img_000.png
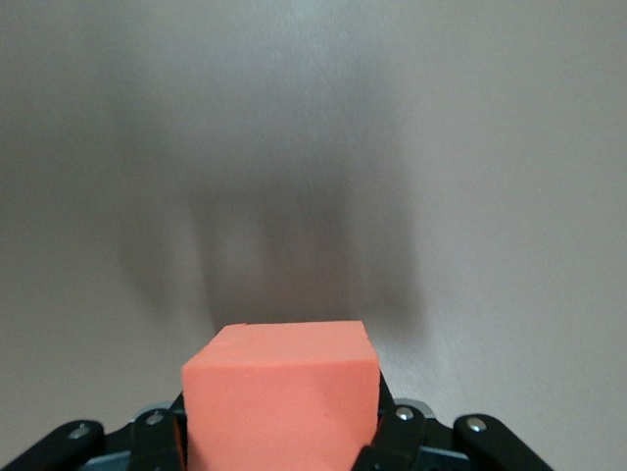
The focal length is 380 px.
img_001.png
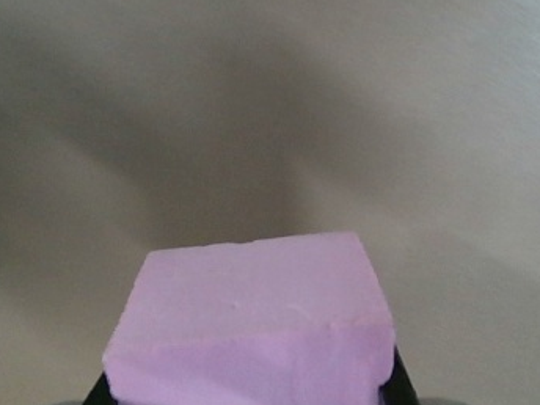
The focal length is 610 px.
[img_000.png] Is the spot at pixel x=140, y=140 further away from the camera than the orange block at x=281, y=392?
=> yes
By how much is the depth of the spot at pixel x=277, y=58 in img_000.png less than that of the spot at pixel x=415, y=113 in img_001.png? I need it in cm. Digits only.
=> 3
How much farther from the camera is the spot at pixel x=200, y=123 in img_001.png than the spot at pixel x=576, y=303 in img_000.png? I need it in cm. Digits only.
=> 6
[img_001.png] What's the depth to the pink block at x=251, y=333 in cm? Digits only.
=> 13
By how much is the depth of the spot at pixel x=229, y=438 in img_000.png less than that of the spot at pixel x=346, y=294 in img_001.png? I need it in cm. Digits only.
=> 3
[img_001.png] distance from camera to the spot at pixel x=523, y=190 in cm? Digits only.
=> 23
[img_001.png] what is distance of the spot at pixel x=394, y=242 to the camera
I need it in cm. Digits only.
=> 25
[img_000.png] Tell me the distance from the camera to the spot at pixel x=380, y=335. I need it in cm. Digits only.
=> 19
